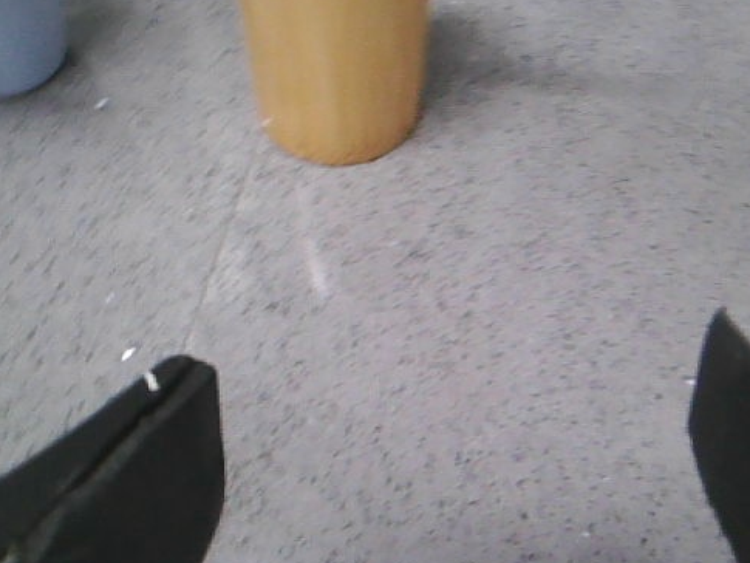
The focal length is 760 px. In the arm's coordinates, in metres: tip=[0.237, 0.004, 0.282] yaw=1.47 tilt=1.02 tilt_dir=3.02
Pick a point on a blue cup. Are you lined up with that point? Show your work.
Blue cup: at (6, 34)
Spot straight below the gripper: below the image
Gap right in the image ≈ -0.189 m
Gap up in the image ≈ 0.218 m
Image right, in the arm's axes = (cos(yaw), sin(yaw)) = (cos(1.47), sin(1.47)) = (0.101, 0.995)
Image up, in the arm's axes = (-sin(yaw), cos(yaw)) = (-0.995, 0.101)
Move = gap right * image right + gap up * image up = -0.189 * (0.101, 0.995) + 0.218 * (-0.995, 0.101) = (-0.236, -0.166) m
Goal = tip + move = (0.237, 0.004) + (-0.236, -0.166) = (0.001, -0.162) m
Length of the move = sqrt((-0.236)^2 + (-0.166)^2) = 0.289 m
Lined up (within 0.02 m)? 0.289 >= 0.02, so no
